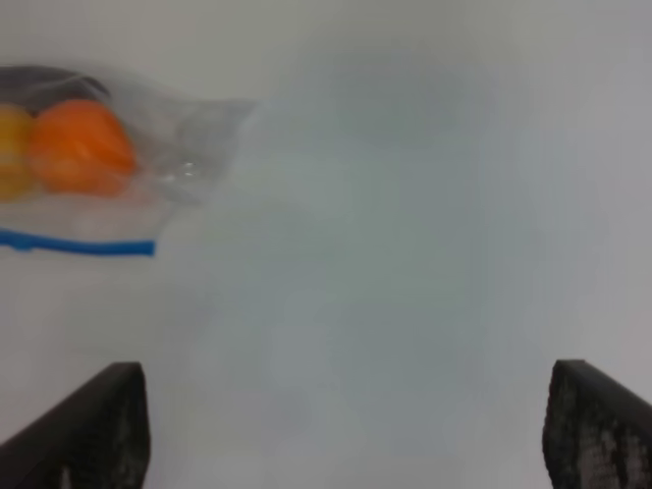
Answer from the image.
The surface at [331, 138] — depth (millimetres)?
Approximately 497 millimetres.
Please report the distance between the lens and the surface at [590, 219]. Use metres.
I'd estimate 0.44 metres.
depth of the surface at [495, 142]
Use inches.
19 inches or so.
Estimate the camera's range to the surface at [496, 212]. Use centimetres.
46 centimetres.
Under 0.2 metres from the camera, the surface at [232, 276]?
no
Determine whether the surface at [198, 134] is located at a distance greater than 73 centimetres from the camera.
no
